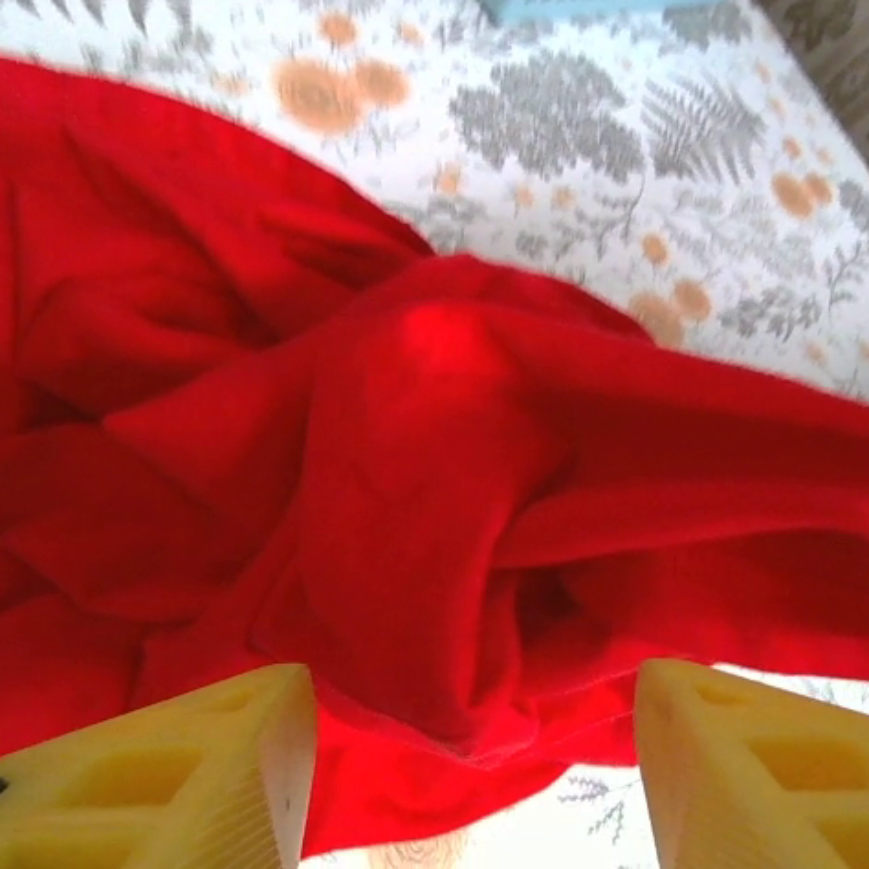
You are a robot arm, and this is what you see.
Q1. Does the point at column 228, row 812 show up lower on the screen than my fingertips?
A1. Yes.

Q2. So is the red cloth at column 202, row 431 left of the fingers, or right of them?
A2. Hmm, left.

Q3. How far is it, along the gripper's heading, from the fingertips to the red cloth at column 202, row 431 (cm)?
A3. Around 11.2 cm to go.

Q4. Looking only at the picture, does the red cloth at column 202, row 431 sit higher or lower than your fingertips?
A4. In the picture, the red cloth at column 202, row 431 appears higher than the fingertips.

